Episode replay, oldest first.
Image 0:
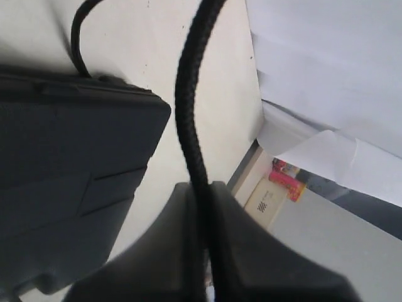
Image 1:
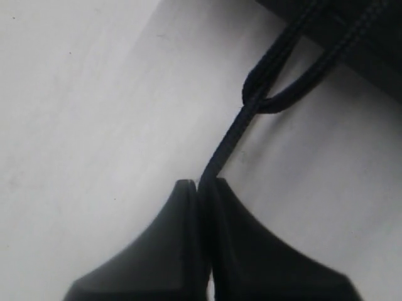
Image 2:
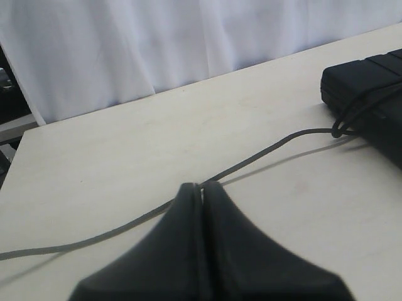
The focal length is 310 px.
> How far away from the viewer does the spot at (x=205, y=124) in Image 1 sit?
The spot at (x=205, y=124) in Image 1 sits about 8.7 inches away.
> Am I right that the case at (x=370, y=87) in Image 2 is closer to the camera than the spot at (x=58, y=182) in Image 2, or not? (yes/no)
Yes.
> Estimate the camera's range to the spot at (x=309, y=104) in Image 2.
I'd estimate 20.6 inches.
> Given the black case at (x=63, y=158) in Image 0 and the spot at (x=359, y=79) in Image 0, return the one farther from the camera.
Probably the spot at (x=359, y=79) in Image 0.
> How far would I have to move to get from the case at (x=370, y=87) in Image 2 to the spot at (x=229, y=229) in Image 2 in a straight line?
I get 15.7 inches.
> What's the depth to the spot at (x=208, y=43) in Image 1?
The camera is 8.7 inches from the spot at (x=208, y=43) in Image 1.
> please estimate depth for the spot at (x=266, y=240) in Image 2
That's 2.9 inches.
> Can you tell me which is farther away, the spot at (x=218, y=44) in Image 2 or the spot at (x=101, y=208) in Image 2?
My answer is the spot at (x=218, y=44) in Image 2.
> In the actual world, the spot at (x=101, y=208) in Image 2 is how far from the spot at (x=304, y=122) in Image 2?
roughly 12.8 inches
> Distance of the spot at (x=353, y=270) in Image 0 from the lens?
Approximately 78.2 inches.
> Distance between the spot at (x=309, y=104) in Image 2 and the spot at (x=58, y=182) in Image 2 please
approx 16.6 inches
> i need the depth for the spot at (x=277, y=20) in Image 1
Roughly 8.4 inches from the viewpoint.
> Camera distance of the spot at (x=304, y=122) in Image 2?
19.1 inches from the camera.
